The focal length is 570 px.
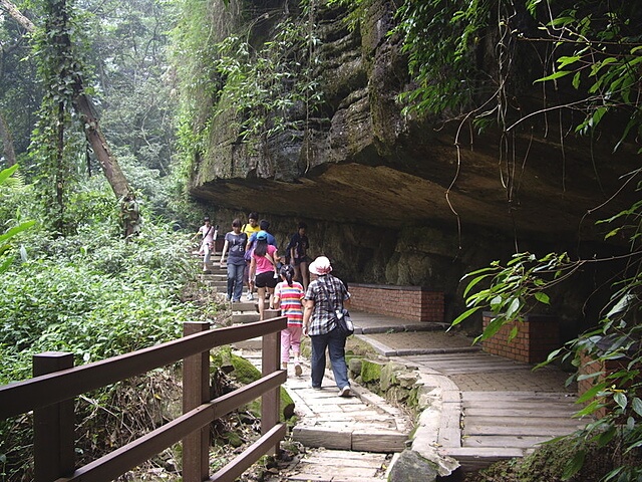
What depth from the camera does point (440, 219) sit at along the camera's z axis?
1067cm

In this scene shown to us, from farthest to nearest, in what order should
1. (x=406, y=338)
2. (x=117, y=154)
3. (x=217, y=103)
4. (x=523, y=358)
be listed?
(x=117, y=154), (x=217, y=103), (x=406, y=338), (x=523, y=358)

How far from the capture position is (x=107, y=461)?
2369 mm

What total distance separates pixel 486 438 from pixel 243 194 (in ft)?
39.8

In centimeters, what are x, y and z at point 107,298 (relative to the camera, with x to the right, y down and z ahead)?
(-256, 69, 686)

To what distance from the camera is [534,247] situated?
377 inches

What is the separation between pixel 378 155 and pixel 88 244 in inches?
288

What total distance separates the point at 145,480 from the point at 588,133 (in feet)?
14.0

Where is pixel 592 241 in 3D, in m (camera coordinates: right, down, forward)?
(4.01, 0.01, 8.45)

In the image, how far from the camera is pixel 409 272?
39.7ft

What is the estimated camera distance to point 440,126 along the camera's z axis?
5824 mm

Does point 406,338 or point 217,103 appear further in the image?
point 217,103

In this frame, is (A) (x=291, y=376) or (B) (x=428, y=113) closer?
(B) (x=428, y=113)

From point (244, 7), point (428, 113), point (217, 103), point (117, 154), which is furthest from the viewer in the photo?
point (117, 154)

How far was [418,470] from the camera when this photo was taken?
3.62 meters

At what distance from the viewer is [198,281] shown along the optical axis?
11.9 meters

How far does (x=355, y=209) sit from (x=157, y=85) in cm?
1916

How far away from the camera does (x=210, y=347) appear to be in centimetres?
352

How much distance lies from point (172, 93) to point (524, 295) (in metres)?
17.1

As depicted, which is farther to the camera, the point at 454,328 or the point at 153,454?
the point at 454,328

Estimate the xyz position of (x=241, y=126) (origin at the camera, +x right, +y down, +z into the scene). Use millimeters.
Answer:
(-1622, -2336, 11641)

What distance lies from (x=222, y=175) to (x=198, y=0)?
4.56m

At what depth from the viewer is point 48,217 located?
44.1 feet
